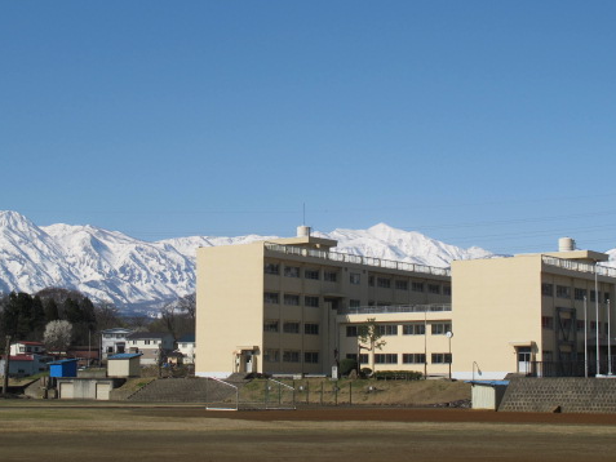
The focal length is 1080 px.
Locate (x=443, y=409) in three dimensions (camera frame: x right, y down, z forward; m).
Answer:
(7.99, 10.55, 64.00)

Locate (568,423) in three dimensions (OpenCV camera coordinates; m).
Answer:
(10.82, 8.02, 45.22)

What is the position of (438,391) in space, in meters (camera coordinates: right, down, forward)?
(9.57, 11.82, 79.73)

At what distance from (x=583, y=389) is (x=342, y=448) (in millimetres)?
36738

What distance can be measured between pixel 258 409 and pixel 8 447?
35.2m

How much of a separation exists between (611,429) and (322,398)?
3913 centimetres

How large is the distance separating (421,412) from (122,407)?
18.1m

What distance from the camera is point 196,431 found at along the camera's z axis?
119 feet

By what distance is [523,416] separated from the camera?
5434cm

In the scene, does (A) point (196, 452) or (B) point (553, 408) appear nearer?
(A) point (196, 452)

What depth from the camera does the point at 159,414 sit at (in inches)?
2010

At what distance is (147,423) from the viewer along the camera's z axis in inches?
1615

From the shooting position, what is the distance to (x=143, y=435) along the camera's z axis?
33.6 meters

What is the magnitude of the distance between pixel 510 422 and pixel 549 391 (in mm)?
17542

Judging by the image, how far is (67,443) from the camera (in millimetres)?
29195

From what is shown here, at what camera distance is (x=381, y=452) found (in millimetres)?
27286

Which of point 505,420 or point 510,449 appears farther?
point 505,420

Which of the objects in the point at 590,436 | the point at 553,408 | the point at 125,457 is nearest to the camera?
the point at 125,457

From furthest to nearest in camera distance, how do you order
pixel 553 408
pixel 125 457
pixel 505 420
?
pixel 553 408 → pixel 505 420 → pixel 125 457

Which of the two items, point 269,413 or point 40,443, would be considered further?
point 269,413

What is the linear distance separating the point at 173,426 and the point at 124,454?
14169 millimetres

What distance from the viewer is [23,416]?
1826 inches

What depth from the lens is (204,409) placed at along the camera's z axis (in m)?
61.2
